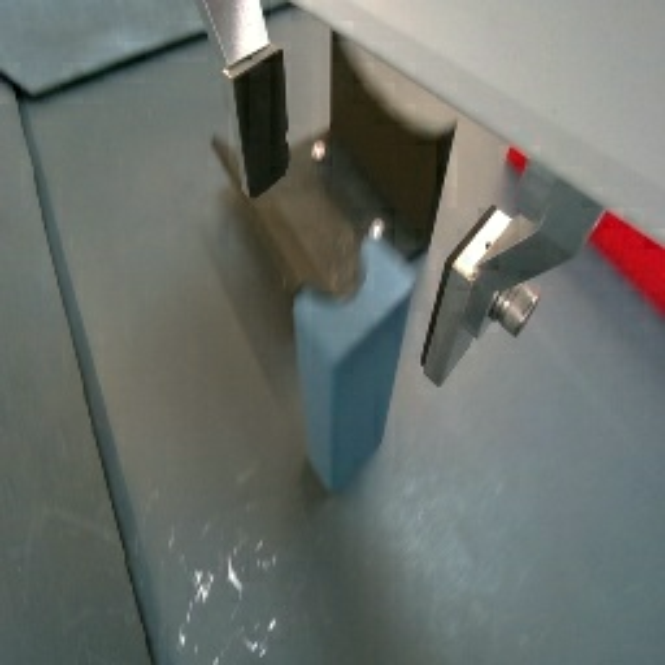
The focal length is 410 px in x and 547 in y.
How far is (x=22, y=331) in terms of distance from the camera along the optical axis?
22.1cm

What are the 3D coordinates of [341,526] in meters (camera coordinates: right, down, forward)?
(0.008, 0.073, 0.204)

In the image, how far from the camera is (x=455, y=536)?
20.2 cm

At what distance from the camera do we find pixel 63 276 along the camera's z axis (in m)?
0.28

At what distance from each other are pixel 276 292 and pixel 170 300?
0.07 meters

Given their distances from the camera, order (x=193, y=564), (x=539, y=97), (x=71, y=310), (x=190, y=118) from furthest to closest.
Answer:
(x=190, y=118) > (x=71, y=310) > (x=193, y=564) > (x=539, y=97)

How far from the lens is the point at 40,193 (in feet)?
1.02

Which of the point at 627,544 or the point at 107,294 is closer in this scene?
the point at 627,544

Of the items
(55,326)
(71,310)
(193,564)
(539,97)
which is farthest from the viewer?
(71,310)

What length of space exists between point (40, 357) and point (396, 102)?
9.36 inches

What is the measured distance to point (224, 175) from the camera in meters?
0.32

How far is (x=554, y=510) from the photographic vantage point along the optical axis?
0.21 m

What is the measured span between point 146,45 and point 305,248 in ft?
0.84

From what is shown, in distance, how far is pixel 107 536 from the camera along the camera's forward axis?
0.19 m

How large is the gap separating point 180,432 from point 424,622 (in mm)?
145

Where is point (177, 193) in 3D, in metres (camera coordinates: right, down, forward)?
(-0.113, -0.080, 0.310)

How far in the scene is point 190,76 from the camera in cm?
37.9

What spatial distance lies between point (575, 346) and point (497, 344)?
0.05 meters

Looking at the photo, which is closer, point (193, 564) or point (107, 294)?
point (193, 564)

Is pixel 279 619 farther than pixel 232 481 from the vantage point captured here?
No

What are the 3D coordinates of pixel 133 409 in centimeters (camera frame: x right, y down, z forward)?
(-11.0, 3.3, 23.2)

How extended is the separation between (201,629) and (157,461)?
7.0cm

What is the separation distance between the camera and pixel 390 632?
0.18 m
